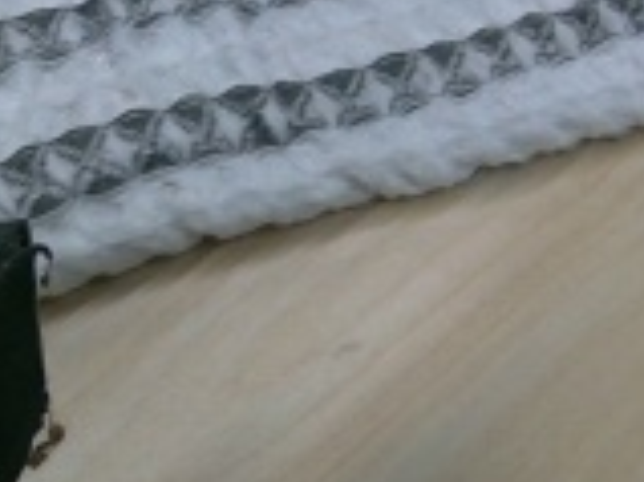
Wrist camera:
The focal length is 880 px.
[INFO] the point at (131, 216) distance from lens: 14.8 centimetres.
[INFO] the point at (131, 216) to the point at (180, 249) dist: 1.0 centimetres.
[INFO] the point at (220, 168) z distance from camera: 15.3 centimetres.
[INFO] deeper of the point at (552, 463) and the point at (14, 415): The point at (552, 463).
